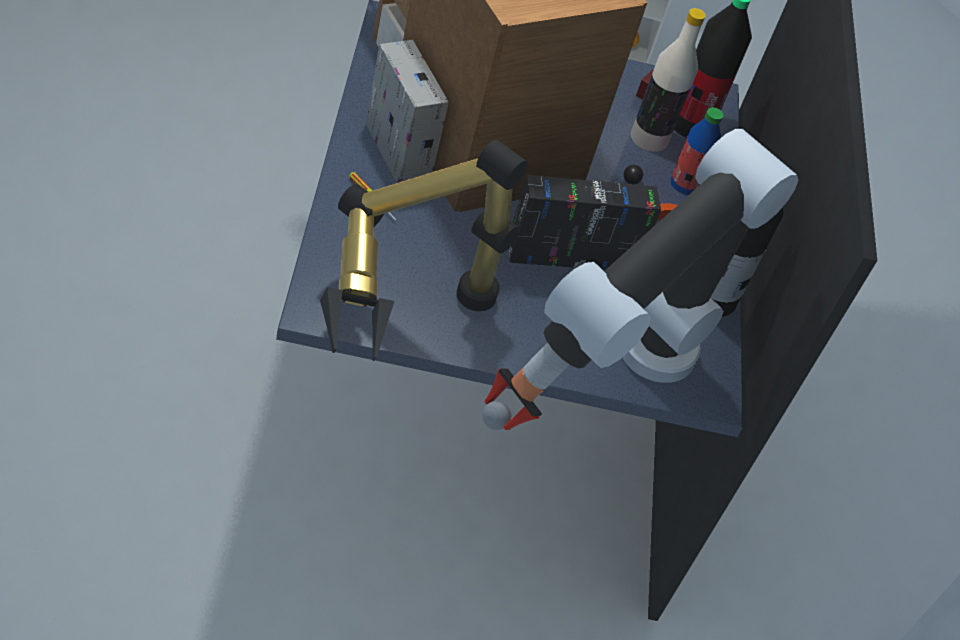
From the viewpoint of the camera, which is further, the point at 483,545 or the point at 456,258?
the point at 483,545

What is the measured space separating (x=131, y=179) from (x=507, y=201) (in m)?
1.404

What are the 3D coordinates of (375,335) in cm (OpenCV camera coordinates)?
(-15.7, 2.3, 209.2)

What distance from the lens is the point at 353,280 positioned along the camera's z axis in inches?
83.20

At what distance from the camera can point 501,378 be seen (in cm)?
202.2

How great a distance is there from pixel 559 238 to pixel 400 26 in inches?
23.34

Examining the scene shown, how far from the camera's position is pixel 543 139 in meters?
2.408

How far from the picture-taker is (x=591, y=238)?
2.374 meters

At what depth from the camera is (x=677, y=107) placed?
258.7 cm

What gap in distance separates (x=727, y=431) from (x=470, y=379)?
431 millimetres

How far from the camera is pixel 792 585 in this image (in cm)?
286.7

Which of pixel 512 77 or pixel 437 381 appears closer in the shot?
pixel 512 77

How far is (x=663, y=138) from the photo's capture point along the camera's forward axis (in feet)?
8.676

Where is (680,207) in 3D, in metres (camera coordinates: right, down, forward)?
(0.288, -0.162, 2.002)

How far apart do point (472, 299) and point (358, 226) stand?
0.799 feet

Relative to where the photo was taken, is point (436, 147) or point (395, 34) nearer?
point (436, 147)

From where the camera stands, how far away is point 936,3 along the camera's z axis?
14.249 ft
